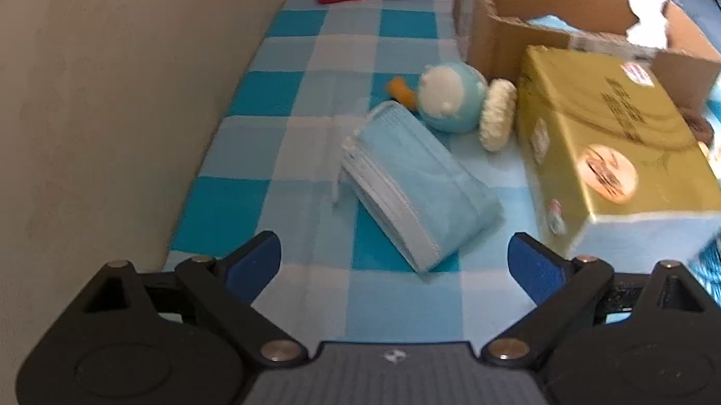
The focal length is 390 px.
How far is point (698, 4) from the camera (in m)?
0.793
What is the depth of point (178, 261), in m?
0.188
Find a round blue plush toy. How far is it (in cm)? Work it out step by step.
Pixel: (452, 90)
Edges: (441, 131), (458, 62)
Size in the image = sqrt((458 - 441)^2 + (131 - 62)^2) = 71 px
Real size ≈ 4.4 cm
Depth = focal length * real size / size in the image = 390 * 4.4 / 71 = 24.2 cm
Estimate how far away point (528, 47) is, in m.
0.238
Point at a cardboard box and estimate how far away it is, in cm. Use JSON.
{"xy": [625, 189], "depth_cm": 15.0}
